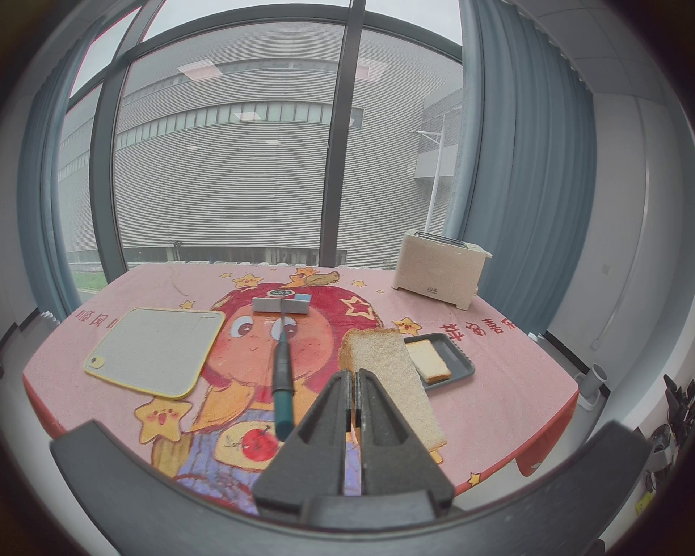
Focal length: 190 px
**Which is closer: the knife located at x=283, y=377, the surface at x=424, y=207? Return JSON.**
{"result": "knife located at x=283, y=377"}

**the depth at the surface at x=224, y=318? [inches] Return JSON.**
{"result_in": 13.0}

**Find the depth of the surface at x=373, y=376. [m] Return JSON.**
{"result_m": 0.081}

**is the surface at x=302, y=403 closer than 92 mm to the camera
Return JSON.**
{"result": false}

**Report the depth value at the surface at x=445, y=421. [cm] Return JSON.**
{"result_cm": 19.6}

